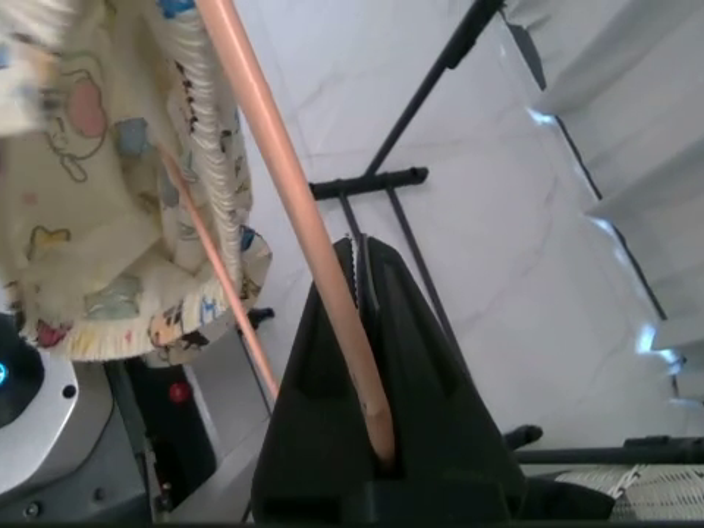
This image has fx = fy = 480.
(1) From the camera, how far is the surface at x=458, y=148?
Solution: 145 cm
(2) Estimate the distance between the camera and the surface at x=550, y=112.
Solution: 160 cm
(3) Depth check: is the surface at x=566, y=118 in front of the surface at x=654, y=423 from the camera's point of view?
Solution: no
(4) I want to know how far the surface at x=700, y=355 is from the camera.
Solution: 134 cm
(5) Need depth of the surface at x=297, y=277 from the camera.
Solution: 112 cm
(6) how far apart the surface at x=700, y=355 and the surface at x=654, y=423
Solution: 22 cm
(7) Tell me how far into the scene the surface at x=481, y=305 sits, measured from the camera.
Solution: 127 cm
(8) Report the point-to-point distance between the surface at x=550, y=112 and the surface at x=481, y=305.
Solution: 76 cm
